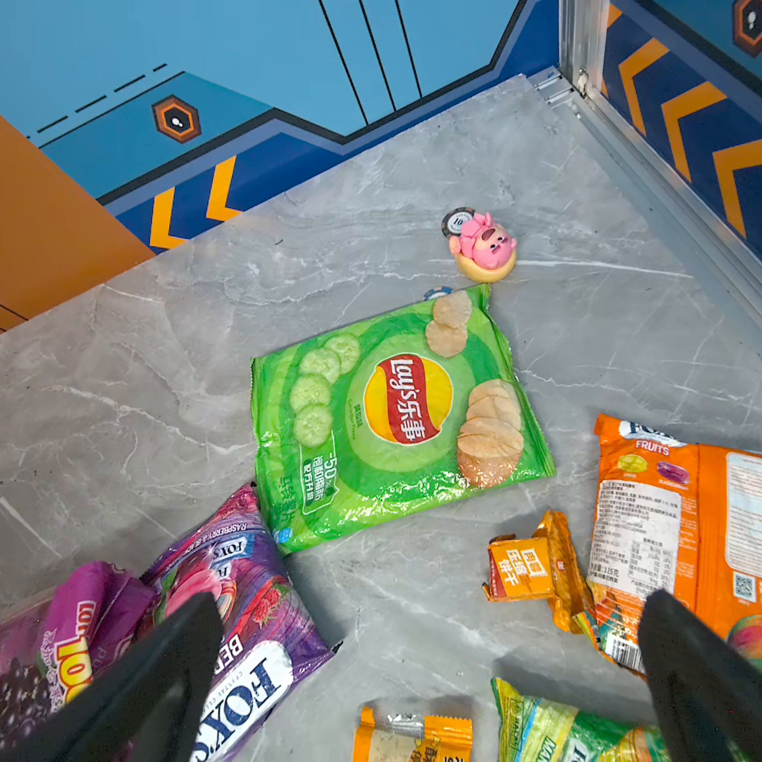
Question: Under the convention that brightness falls off with distance from the lens in a depth image, which object shows up more dimly, the orange packet at x=414, y=739 or the pink toy?
Answer: The pink toy.

Question: To tow the pink toy farther from the purple packet at x=224, y=562, which way should the robot drag it, left or right?
Answer: Right.

Question: Starting at the pink toy in the picture, which direction, right or left, leads horizontally to the purple packet at x=224, y=562?
Answer: Left.

